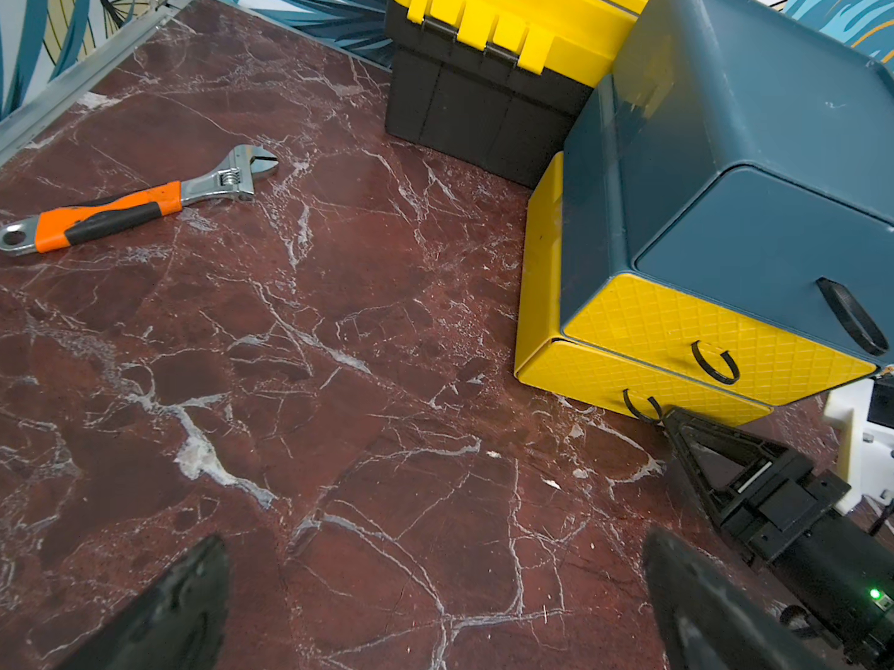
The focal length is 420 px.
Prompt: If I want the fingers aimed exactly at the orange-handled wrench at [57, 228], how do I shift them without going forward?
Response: left by 26.7 centimeters; up by 0.2 centimeters

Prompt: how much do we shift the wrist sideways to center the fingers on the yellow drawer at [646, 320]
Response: right by 13.2 centimeters

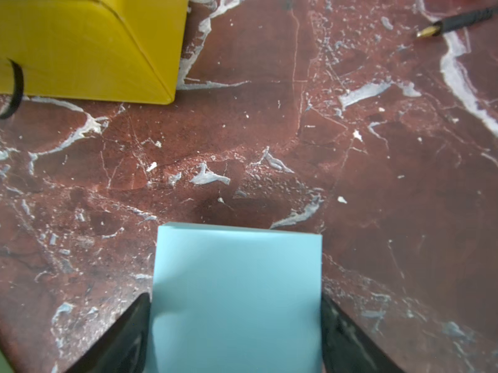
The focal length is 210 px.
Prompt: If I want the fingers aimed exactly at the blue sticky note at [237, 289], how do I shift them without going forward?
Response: right by 0.2 centimeters; up by 1.2 centimeters

